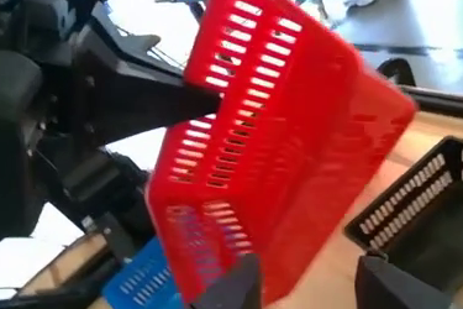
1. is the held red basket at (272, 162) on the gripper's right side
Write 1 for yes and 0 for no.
0
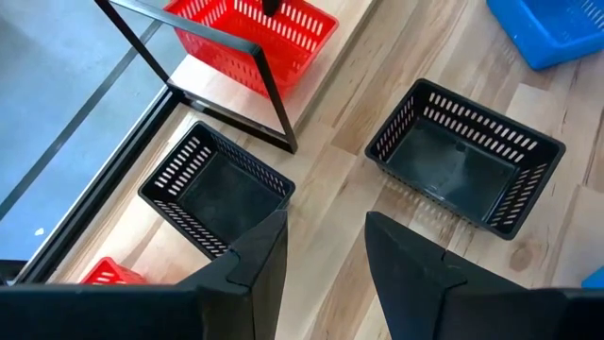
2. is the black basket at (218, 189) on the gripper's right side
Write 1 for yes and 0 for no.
0
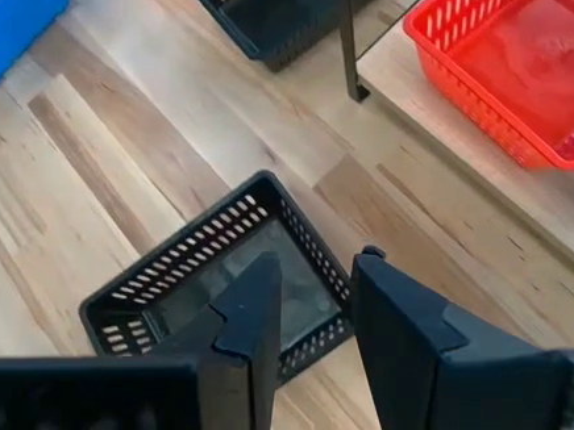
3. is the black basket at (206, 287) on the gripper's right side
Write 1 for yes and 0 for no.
0
